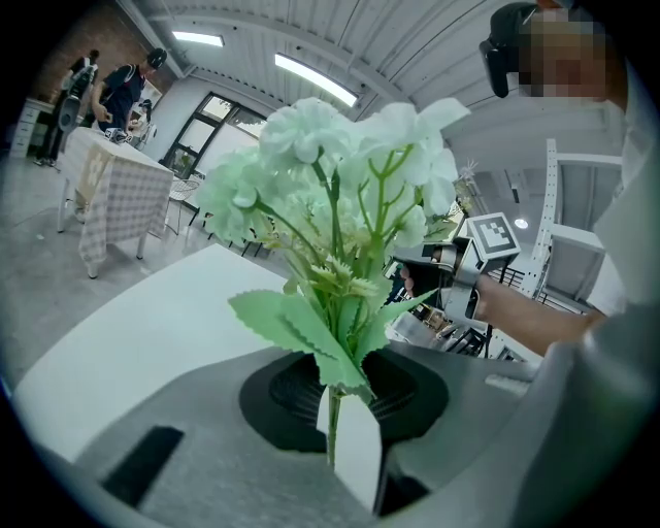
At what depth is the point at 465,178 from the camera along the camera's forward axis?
3.592 m

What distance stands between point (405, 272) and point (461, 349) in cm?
279.4

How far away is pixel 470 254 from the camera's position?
0.168 meters

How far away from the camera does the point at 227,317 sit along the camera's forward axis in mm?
230

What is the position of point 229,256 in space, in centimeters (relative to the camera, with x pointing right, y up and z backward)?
(-31.1, 1.9, -42.0)

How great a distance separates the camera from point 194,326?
6.70 inches

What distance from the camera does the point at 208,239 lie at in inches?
79.59

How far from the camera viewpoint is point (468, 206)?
3.862 metres

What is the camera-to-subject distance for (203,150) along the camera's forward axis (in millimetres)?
2282

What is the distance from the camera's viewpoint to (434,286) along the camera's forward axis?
0.735 feet

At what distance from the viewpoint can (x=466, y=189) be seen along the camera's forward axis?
3694 millimetres

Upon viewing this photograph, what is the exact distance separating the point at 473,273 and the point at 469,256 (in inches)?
0.94

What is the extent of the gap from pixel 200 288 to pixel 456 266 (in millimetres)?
432

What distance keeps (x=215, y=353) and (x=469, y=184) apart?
6.102 meters

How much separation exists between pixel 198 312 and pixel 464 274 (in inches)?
15.39

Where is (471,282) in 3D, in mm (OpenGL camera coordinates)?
(185, -26, -167)

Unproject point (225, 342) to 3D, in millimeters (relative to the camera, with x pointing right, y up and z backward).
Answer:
(-155, -116, -184)

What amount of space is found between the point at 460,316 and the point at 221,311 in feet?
1.234
